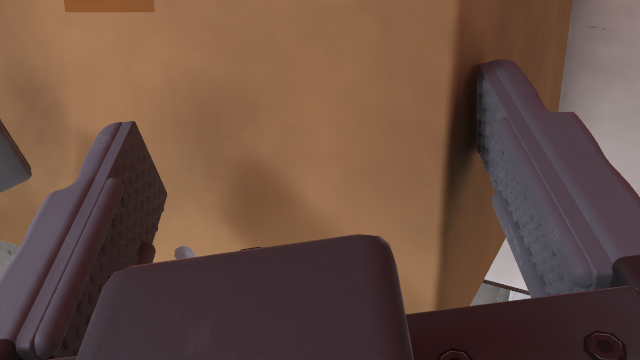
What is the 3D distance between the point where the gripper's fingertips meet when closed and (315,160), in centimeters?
0.8

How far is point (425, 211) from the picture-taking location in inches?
5.76

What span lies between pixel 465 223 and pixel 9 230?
0.20 m

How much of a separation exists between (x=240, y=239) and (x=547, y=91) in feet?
0.76

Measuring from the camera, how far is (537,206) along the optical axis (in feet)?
0.34

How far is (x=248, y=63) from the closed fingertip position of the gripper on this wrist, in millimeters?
28

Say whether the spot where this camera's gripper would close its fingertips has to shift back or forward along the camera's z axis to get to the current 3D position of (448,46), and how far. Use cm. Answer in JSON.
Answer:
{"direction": "back", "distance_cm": 2.5}

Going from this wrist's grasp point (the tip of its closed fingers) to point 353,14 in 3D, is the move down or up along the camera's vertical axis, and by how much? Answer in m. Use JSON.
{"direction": "up", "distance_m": 0.030}

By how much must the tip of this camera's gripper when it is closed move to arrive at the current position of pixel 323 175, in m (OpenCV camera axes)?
(0.004, 0.012, 0.001)

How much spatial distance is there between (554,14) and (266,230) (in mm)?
224

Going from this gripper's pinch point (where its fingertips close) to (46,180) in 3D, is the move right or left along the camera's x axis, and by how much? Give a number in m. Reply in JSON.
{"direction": "left", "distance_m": 0.109}

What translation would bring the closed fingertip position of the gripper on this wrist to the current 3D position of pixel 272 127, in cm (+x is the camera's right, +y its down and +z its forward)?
(-1.1, -0.2, 0.5)

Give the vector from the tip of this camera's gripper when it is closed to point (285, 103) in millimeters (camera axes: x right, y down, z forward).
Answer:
(-7, -9, 1)

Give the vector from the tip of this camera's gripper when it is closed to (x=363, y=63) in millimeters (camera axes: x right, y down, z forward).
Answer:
(14, -17, -14)

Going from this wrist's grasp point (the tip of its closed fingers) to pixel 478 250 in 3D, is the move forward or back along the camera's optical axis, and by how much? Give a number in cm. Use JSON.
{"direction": "forward", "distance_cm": 3.6}

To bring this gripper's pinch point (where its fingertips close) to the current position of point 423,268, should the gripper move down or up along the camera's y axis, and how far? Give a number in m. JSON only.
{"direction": "down", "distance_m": 0.038}

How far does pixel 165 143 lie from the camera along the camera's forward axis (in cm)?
18.5

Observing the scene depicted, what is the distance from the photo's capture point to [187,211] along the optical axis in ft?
0.62

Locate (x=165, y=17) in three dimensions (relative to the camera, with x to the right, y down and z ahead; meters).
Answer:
(-0.049, -0.051, 0.172)

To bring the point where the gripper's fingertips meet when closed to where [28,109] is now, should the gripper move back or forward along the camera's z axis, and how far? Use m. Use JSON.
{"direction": "forward", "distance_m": 0.058}
